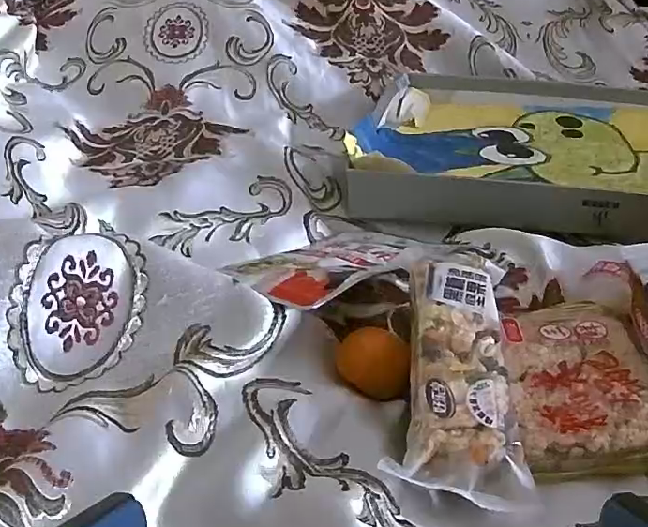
Which object lies further away from the lens, pixel (421, 162) or pixel (244, 368)? Reply in plain English.

Of pixel (421, 162) and pixel (244, 368), the camera is farther from pixel (421, 162).

which of pixel (20, 173) and pixel (113, 121) does the camera see from farther away
Reply in plain English.

Seen from the camera, of pixel (20, 173) and pixel (113, 121) the further one is pixel (113, 121).

Order pixel (317, 105) and pixel (394, 181) by distance to the camera: which is closest? Reply in plain English.

In the depth comparison of pixel (317, 105) and pixel (394, 181), the closer one is pixel (394, 181).

Please tell me the depth of pixel (534, 410) as seen from the camera. A rough figure will do. Reply in plain English.

From the viewpoint of this photo, pixel (534, 410) is 28 cm away.

